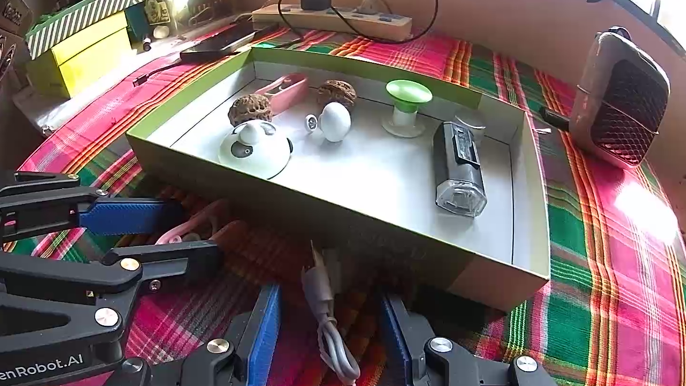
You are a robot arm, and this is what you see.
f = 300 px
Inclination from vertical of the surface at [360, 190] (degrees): 89 degrees
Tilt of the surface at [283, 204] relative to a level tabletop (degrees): 88 degrees
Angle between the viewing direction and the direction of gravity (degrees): 43 degrees
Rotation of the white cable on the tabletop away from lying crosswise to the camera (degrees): 71 degrees
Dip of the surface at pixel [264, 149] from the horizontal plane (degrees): 38 degrees
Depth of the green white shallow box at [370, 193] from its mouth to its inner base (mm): 35 millimeters
